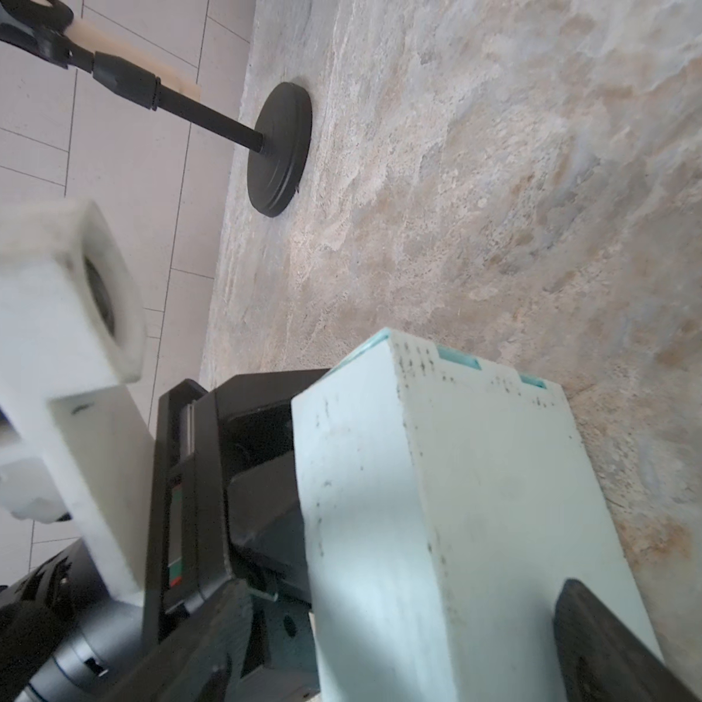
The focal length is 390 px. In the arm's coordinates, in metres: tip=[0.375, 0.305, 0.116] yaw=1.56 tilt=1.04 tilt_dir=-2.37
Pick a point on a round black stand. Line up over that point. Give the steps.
Round black stand: pixel (275, 167)
Going straight down, the gripper lands at: (577, 544)
Error right in the image ≈ -0.243 m
Error up in the image ≈ 0.284 m
Image right, in the arm's axes = (cos(yaw), sin(yaw)) = (cos(1.56), sin(1.56)) = (0.011, 1.000)
Image up, in the arm's axes = (-sin(yaw), cos(yaw)) = (-1.000, 0.011)
Move = error right × image right + error up × image up = -0.243 × (0.011, 1.000) + 0.284 × (-1.000, 0.011) = (-0.287, -0.240) m
New position = tip + move = (0.375, 0.305) + (-0.287, -0.240) = (0.088, 0.065) m
Distance to move = √((-0.287)² + (-0.240)²) = 0.374 m
Lined up to begin with (within 0.02 m)? 0.374 ≥ 0.02, so no
